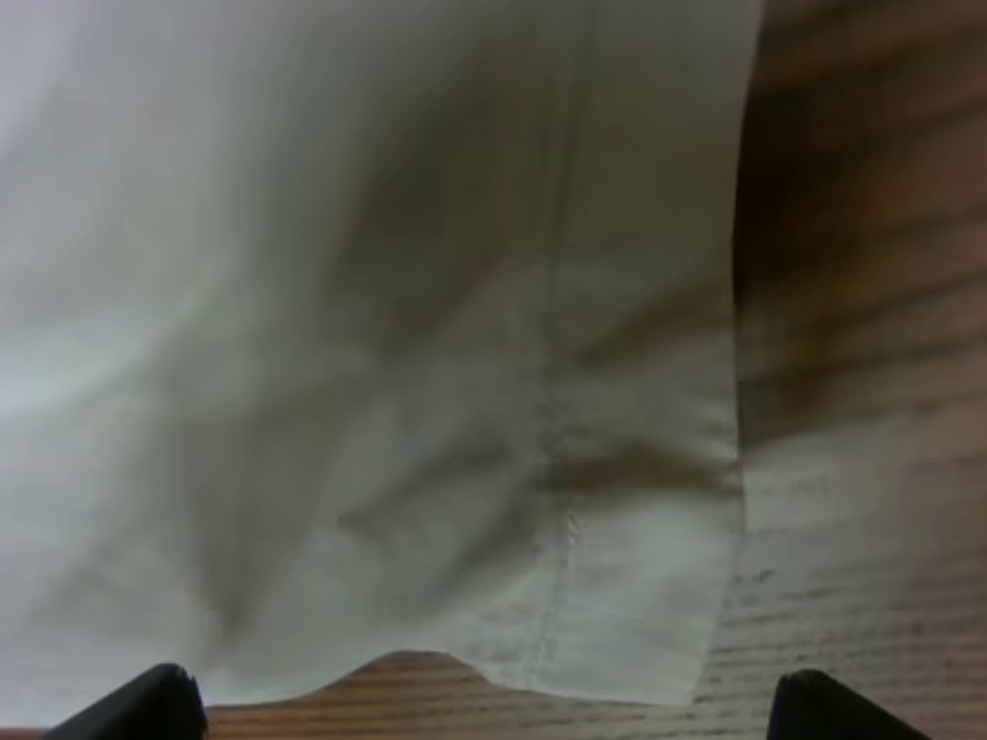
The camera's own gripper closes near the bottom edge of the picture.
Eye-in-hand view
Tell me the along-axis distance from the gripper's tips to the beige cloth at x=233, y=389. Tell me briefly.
Estimated 4.0 centimetres.
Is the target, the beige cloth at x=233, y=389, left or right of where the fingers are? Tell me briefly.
left
